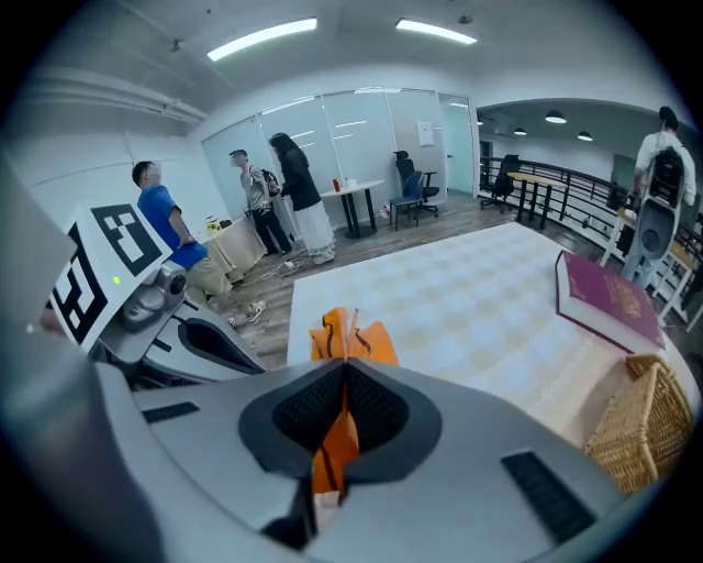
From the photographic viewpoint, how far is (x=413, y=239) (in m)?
2.193

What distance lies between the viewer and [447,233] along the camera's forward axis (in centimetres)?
212.7

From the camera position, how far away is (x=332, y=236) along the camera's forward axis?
6.564ft

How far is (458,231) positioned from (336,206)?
6.798 feet

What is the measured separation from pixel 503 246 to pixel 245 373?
23.62 inches

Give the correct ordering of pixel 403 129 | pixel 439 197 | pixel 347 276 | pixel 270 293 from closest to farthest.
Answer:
pixel 347 276
pixel 270 293
pixel 403 129
pixel 439 197

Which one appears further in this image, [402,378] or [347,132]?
[347,132]

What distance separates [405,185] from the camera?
2566mm

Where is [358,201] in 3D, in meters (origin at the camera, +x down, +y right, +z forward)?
(-1.394, 0.166, 2.816)

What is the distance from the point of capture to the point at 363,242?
243.1 centimetres

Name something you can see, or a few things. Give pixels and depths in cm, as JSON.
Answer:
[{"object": "orange wrapper", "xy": [348, 338], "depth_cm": 12.4}]

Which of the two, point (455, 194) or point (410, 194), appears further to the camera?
point (455, 194)

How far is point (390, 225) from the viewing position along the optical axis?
275.7 cm

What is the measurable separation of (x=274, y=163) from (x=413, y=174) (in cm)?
230.6

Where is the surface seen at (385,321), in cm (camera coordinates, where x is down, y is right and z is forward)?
(7.1, 6.0, 27.1)

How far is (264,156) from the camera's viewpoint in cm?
225.5

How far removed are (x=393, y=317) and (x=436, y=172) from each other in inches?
147.94

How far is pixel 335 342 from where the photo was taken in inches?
4.95
